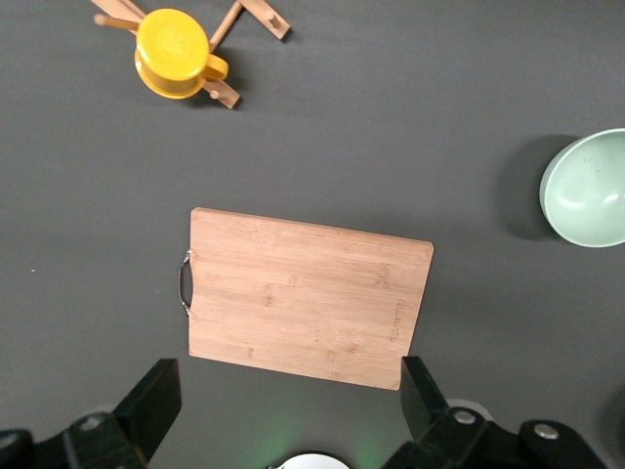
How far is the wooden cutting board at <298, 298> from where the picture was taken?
54.1 centimetres, roughly.
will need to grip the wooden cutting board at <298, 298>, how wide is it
Best guess: 32.3 centimetres.
